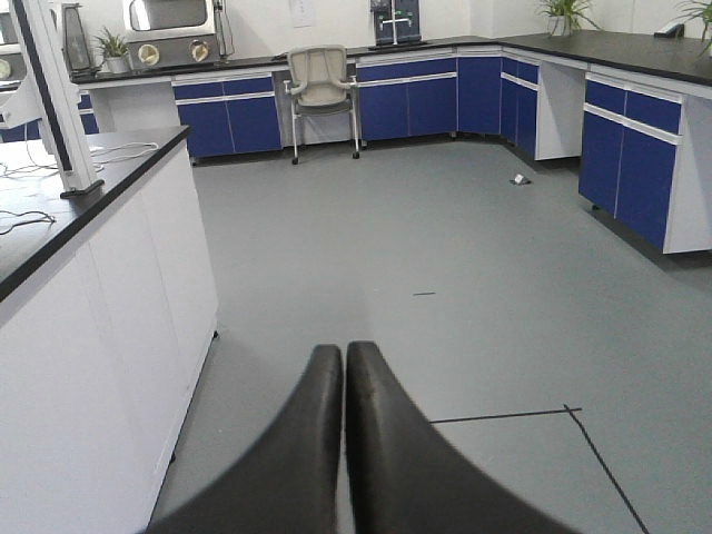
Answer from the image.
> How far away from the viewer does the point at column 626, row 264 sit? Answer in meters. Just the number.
2.233
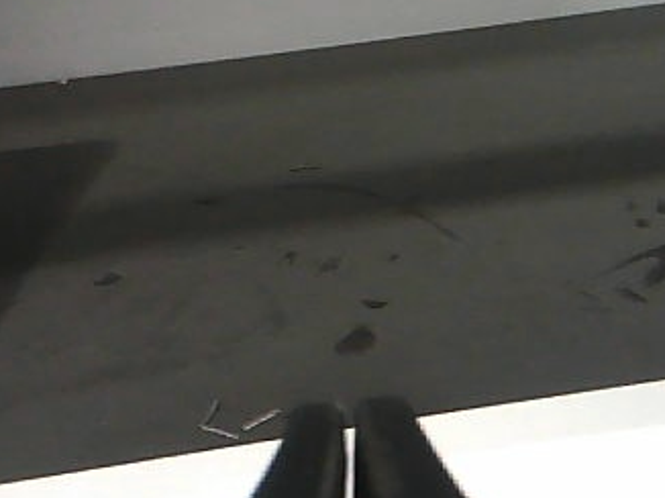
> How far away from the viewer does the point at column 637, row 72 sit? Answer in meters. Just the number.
0.838
